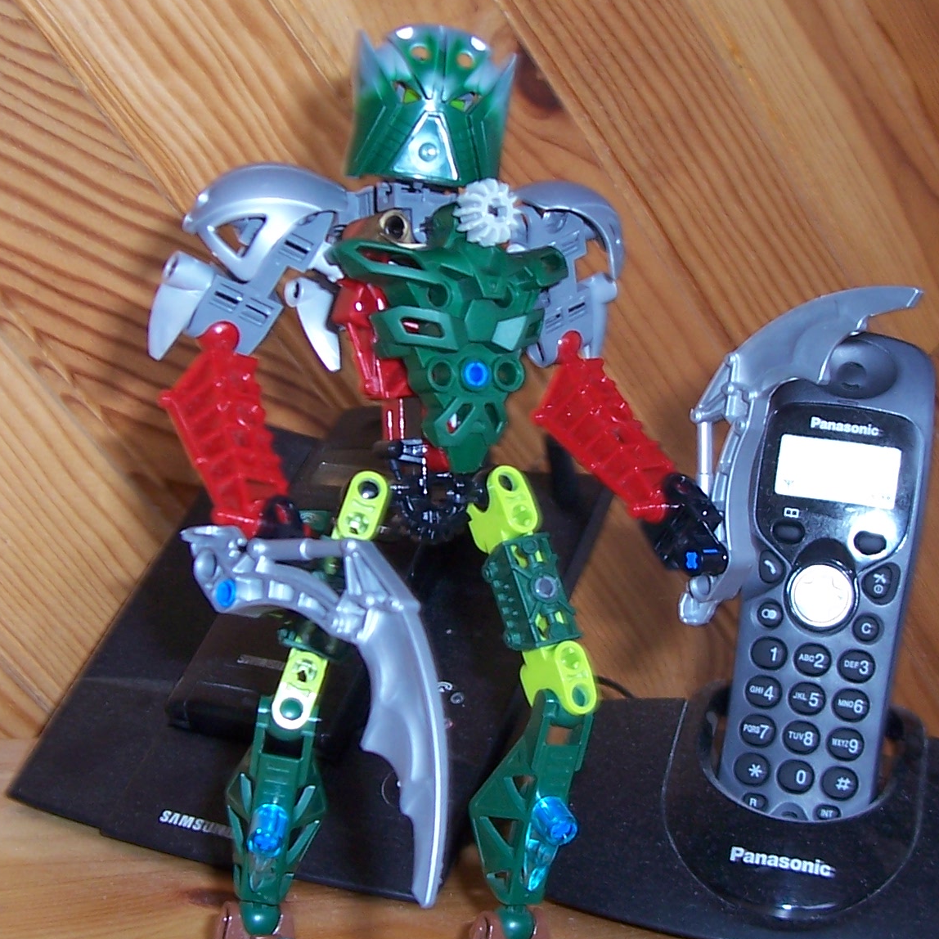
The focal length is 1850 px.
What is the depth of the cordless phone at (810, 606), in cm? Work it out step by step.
Edge pixels: (844, 337), (770, 815)
Real span across the view ≈ 13.6 cm
Span in the image = sqrt((844 - 770)^2 + (815 - 337)^2) = 484 px
Depth = focal length * real span / span in the image = 1850 * 13.6 / 484 = 52.0 cm
